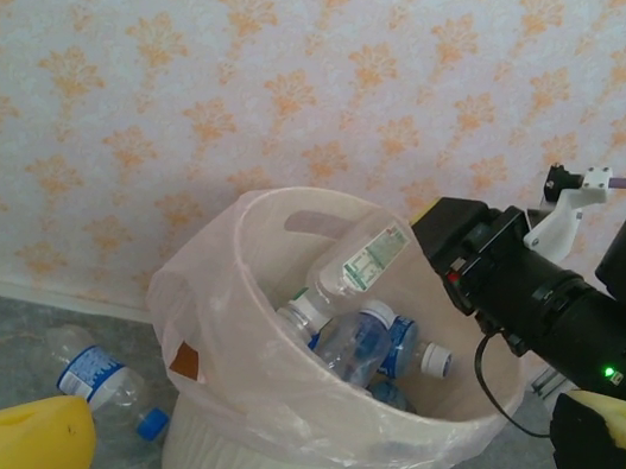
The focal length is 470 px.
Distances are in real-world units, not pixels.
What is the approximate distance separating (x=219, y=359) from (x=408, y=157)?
38.3 centimetres

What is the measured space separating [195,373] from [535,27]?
1.621 ft

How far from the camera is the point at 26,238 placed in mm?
569

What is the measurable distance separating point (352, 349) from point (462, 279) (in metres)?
0.137

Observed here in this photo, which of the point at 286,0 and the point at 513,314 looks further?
the point at 286,0

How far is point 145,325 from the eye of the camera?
621mm

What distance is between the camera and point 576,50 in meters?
0.532

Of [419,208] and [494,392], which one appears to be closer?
[494,392]

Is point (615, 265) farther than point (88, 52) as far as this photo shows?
No

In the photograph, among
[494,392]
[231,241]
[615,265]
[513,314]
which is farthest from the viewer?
[494,392]

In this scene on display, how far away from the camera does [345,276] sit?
0.421 meters

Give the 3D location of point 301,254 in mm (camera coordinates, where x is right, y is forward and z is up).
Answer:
(-13, 508, -22)

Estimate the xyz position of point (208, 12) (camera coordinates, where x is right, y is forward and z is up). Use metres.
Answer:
(-0.101, 0.454, 0.215)

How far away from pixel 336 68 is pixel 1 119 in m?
0.354

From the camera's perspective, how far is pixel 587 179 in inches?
12.65

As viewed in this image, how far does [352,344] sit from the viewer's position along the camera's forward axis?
412mm

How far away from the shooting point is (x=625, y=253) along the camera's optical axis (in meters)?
0.247

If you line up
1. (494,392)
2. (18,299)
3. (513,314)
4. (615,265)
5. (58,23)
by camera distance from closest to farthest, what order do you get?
1. (615,265)
2. (513,314)
3. (494,392)
4. (58,23)
5. (18,299)

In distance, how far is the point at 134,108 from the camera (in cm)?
49.9

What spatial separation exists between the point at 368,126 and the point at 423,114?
0.218 feet

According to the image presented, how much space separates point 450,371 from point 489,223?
197 millimetres

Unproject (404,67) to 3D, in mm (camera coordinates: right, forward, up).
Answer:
(101, 515, 184)

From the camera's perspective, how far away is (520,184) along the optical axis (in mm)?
636
